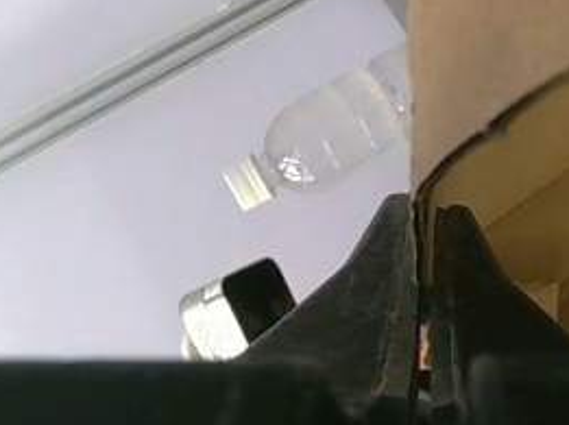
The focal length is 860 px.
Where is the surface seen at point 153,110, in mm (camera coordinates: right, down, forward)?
(-136, -110, 936)

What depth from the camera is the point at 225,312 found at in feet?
1.099

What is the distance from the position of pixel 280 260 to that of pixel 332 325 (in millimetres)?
784

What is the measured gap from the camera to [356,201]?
34.43 inches

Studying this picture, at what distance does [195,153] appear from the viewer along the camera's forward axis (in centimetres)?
91.7

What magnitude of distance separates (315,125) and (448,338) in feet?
1.530

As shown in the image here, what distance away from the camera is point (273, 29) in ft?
3.072

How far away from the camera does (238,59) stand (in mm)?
934

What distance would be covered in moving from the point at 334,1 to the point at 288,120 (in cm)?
41.9

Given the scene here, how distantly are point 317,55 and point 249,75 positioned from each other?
0.246 feet

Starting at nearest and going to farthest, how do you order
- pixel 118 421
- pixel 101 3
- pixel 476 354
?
pixel 118 421 → pixel 476 354 → pixel 101 3

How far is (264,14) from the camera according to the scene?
92.7 centimetres

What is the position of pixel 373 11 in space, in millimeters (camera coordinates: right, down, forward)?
(97, -220, 921)

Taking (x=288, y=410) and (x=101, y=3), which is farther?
(x=101, y=3)

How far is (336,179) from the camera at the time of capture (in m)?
0.557

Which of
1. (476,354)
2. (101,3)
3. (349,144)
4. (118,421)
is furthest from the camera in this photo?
(101,3)

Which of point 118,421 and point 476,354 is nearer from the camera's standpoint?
point 118,421

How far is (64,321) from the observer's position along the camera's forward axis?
35.37 inches

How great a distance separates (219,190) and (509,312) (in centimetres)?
81.5

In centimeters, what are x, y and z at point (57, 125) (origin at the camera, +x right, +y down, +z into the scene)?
(-23.0, -9.2, 93.0)

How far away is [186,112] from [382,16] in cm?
23.3

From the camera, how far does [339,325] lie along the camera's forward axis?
9.2 cm
